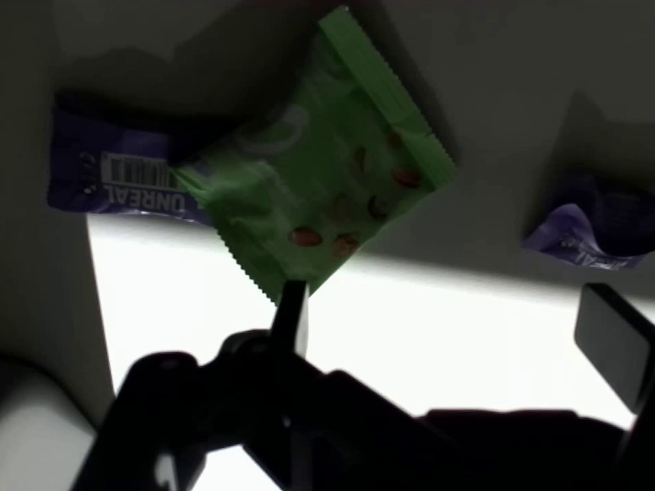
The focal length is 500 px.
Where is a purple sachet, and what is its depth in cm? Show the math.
Pixel: (604, 227)
Edge pixels: (598, 267), (615, 186)
Apparent size = √((615 - 598)² + (267 - 186)²) = 83 px
Physical size ≈ 3.9 cm
Distance from the camera = focal length · physical size / apparent size = 500 · 3.9 / 83 = 23.5 cm
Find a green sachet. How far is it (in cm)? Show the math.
Pixel: (300, 185)
Edge pixels: (220, 235), (402, 86)
Apparent size = √((402 - 220)² + (235 - 86)²) = 235 px
Physical size ≈ 9.6 cm
Distance from the camera = focal length · physical size / apparent size = 500 · 9.6 / 235 = 20.4 cm
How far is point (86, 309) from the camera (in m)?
0.244
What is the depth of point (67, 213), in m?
0.220
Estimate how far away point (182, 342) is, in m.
0.259
